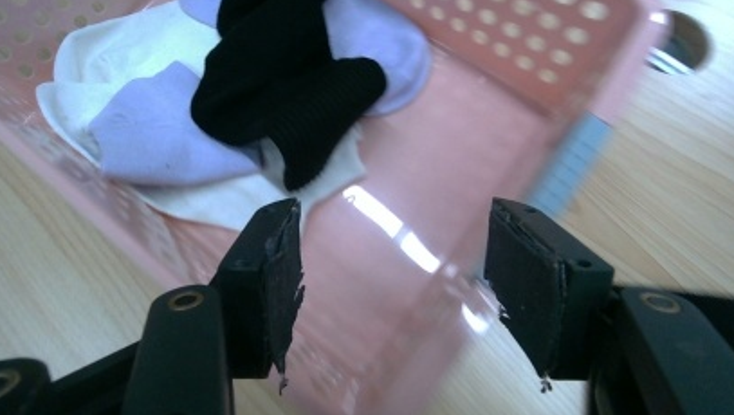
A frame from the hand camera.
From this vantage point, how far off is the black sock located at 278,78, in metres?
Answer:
Maybe 0.229 m.
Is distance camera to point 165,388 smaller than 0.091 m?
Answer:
yes
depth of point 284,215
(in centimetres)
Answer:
Looks like 9.2 cm.
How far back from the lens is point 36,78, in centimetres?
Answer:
I'd say 23.9 cm.
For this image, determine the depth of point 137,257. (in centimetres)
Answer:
About 13.6 cm.
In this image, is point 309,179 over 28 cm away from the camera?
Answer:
no
